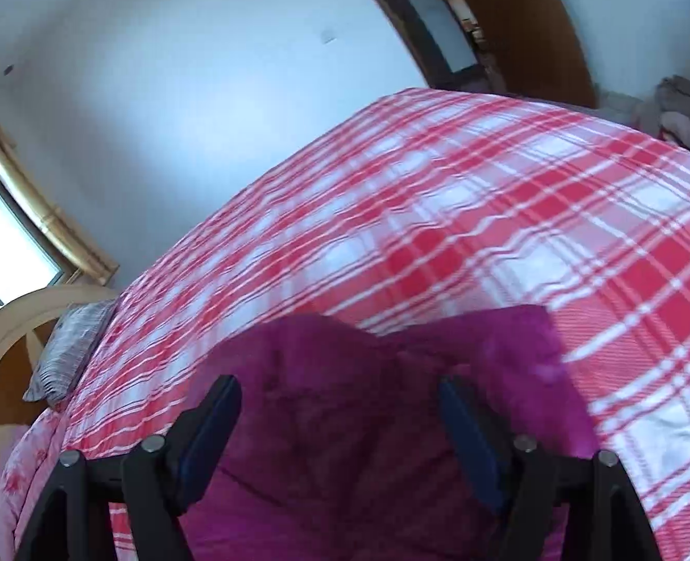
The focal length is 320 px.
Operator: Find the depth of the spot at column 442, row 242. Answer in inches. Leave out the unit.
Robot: 12.4
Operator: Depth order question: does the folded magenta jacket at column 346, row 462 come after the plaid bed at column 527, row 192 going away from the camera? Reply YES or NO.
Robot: NO.
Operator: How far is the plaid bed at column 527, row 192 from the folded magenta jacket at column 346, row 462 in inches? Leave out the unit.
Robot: 12.1
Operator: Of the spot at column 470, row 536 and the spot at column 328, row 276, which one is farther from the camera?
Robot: spot at column 328, row 276
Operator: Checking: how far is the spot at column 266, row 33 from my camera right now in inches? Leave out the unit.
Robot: 58.2
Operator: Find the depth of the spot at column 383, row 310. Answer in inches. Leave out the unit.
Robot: 11.8
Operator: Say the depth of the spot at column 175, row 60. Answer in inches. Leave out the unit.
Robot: 56.7
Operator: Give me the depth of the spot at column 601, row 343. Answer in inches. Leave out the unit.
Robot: 6.1
